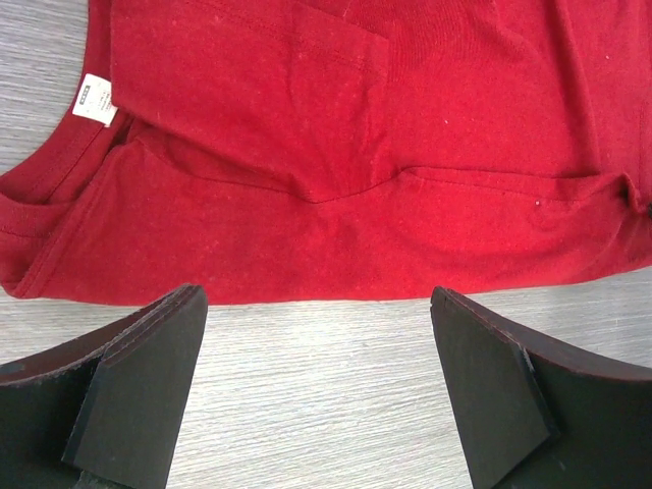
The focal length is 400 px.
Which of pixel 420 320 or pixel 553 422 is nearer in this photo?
pixel 553 422

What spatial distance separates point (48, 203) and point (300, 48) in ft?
0.60

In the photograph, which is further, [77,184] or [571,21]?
[571,21]

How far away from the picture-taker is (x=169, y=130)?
0.778ft

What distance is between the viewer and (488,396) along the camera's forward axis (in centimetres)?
10.0

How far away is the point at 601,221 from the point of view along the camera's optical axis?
42.3 cm

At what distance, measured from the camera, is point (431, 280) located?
0.33m

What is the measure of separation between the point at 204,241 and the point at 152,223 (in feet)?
0.11

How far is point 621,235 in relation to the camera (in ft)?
1.43

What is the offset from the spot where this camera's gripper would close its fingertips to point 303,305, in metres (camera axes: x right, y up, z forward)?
(-0.014, -0.025, 0.146)

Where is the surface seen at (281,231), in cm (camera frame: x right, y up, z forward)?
(-3.2, 1.0, 28.1)

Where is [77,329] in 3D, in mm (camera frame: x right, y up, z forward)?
(-149, -50, 237)

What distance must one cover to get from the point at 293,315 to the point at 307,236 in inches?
2.29

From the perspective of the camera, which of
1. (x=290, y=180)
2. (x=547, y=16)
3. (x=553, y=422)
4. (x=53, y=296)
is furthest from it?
(x=547, y=16)

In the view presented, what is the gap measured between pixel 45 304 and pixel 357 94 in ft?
0.81

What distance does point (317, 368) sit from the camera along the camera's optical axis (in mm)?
301

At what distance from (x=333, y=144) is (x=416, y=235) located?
0.10 metres

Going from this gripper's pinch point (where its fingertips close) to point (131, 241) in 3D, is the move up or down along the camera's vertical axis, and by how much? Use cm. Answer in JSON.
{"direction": "up", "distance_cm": 2.1}

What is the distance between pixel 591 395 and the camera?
6.2cm

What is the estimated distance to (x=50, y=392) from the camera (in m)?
0.06

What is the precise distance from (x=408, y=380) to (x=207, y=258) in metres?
0.19

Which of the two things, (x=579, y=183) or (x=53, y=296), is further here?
(x=579, y=183)

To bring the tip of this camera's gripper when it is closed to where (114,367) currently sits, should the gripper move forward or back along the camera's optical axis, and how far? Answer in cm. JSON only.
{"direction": "back", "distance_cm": 6.6}

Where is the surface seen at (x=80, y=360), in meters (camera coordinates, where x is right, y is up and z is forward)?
(-0.048, -0.022, 0.078)

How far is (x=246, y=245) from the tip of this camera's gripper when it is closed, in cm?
13.4

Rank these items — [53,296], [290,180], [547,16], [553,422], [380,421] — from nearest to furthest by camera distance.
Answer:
[553,422]
[53,296]
[290,180]
[380,421]
[547,16]

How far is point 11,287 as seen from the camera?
0.22 meters
